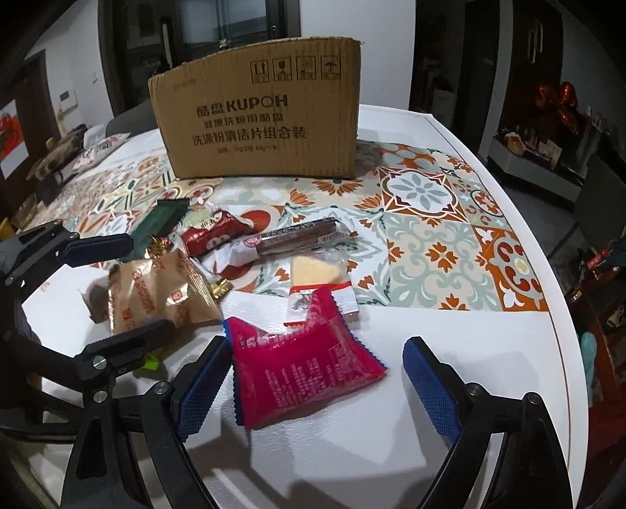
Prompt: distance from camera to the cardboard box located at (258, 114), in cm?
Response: 19.2 cm

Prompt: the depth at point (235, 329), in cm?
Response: 11.0 cm

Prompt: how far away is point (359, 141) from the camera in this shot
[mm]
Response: 322 mm

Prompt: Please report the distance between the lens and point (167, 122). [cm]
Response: 19.9 cm

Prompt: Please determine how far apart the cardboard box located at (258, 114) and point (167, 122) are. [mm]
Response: 117 mm

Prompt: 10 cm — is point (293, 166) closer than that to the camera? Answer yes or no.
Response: No

